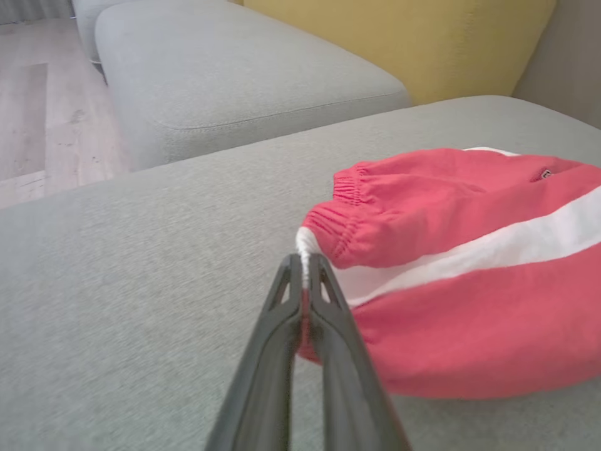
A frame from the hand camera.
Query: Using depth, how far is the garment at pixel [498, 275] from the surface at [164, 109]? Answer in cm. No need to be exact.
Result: 52 cm
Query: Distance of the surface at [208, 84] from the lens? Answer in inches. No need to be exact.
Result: 22 in
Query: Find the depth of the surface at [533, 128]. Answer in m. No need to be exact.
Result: 0.44 m
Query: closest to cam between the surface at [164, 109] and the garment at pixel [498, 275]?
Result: the garment at pixel [498, 275]
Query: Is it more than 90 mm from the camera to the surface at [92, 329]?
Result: yep
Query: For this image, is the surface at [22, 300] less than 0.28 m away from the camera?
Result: yep
